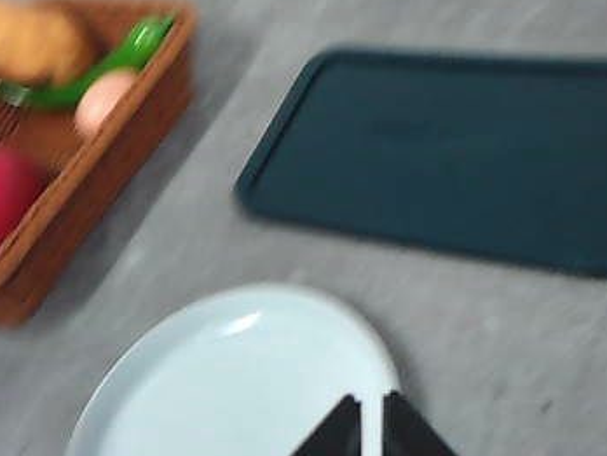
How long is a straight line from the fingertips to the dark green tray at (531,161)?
Around 0.372m
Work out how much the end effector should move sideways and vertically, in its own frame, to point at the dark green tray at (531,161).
Right by 0.098m, then down by 0.061m
